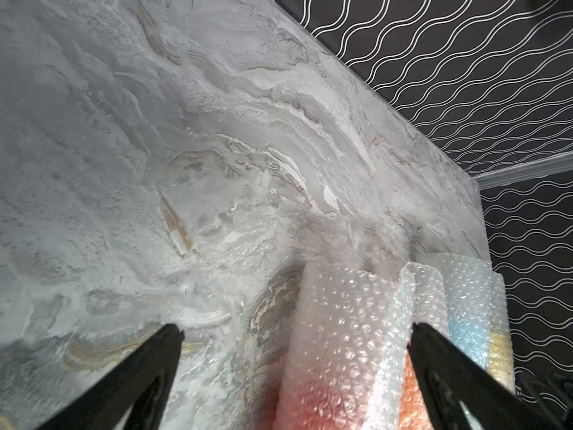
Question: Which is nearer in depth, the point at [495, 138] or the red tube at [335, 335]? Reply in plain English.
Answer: It looks like the red tube at [335, 335] is nearer.

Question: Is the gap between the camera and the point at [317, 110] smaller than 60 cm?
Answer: yes

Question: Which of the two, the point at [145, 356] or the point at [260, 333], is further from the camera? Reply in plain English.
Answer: The point at [260, 333], it's more distant.

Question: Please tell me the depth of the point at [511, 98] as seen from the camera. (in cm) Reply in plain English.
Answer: Its depth is about 45.4 cm.

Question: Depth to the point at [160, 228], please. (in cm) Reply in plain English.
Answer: 19.3 cm.

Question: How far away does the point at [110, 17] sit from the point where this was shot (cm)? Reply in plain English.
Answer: Close to 19.5 cm.

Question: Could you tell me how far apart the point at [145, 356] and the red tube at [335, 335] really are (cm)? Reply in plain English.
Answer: Roughly 14.5 cm.

